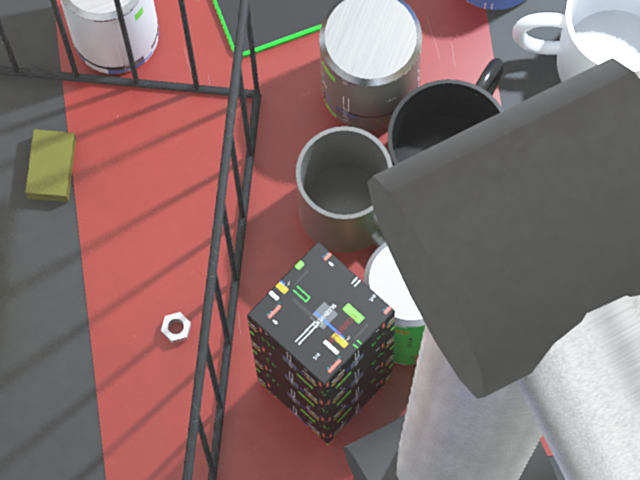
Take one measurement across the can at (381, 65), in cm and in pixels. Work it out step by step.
True size ≈ 7.2 cm
Edges: (320, 65), (419, 65)
Size in pixels = 419 - 320 = 99 px
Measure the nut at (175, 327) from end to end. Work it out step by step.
True size ≈ 2.2 cm
Edges: (165, 317), (186, 338)
Size in pixels = √((186 - 165)² + (338 - 317)²) = 30 px
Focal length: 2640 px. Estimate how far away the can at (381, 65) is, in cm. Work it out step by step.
Depth = focal length · true size / size in pixels = 2640 · 7.2 / 99 = 192.0 cm
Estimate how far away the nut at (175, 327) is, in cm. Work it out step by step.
Depth = focal length · true size / size in pixels = 2640 · 2.2 / 30 = 193.6 cm
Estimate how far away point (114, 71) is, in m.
2.000
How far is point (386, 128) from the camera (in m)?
1.990
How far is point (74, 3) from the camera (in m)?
1.896
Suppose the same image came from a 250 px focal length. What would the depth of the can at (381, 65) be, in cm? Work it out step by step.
Depth = focal length · true size / size in pixels = 250 · 7.2 / 99 = 18.2 cm
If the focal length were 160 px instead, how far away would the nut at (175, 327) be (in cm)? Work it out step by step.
Depth = focal length · true size / size in pixels = 160 · 2.2 / 30 = 11.7 cm
